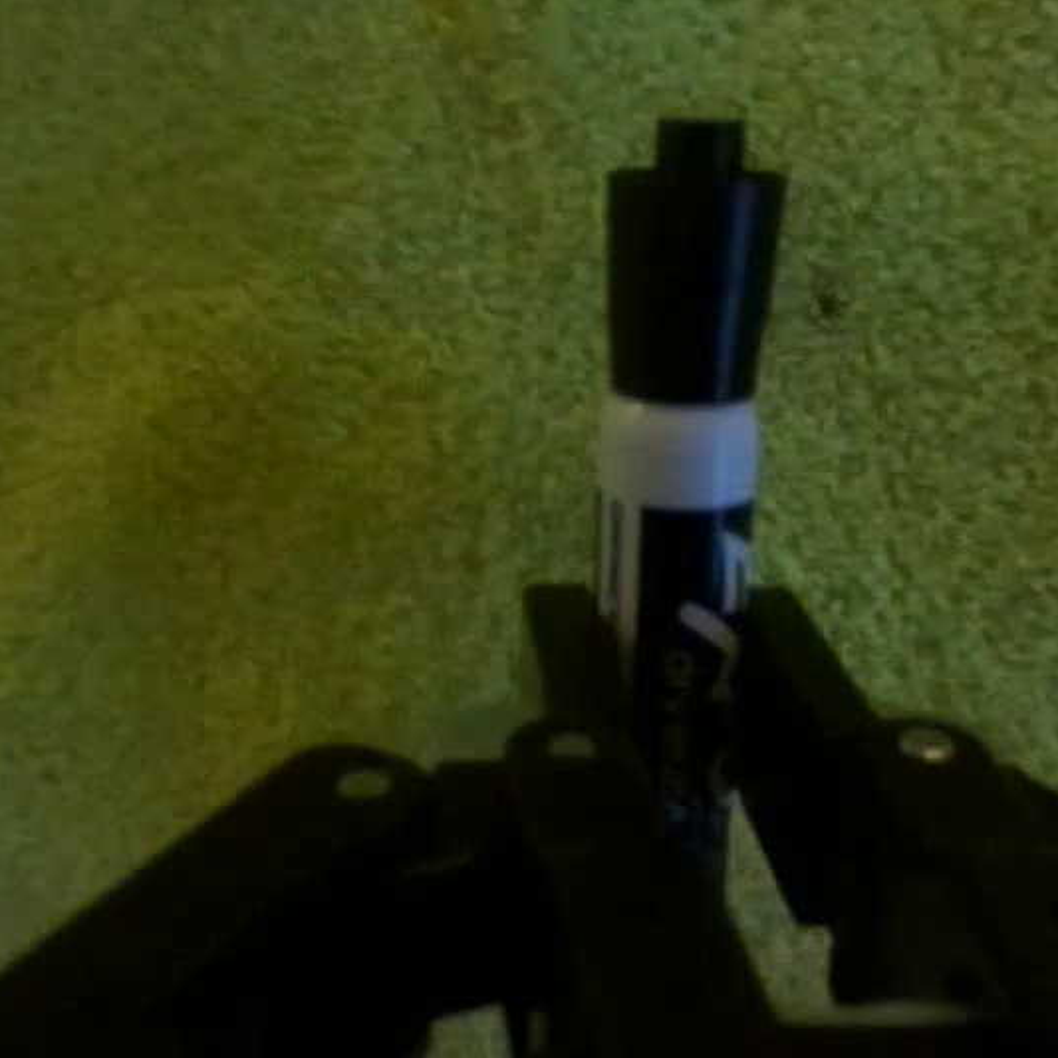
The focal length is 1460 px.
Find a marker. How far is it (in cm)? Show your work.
Pixel: (689, 207)
Endpoints: (599, 481), (753, 495)
Size in pixels = √((753 - 599)² + (495 - 481)²) = 155 px
Actual size ≈ 1.6 cm
Distance = focal length × actual size / size in pixels = 1460 × 1.6 / 155 = 15.1 cm
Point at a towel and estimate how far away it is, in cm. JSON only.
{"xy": [10, 122], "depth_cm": 20.7}
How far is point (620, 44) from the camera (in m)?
0.183
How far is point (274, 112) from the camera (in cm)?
19.7
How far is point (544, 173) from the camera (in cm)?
19.0
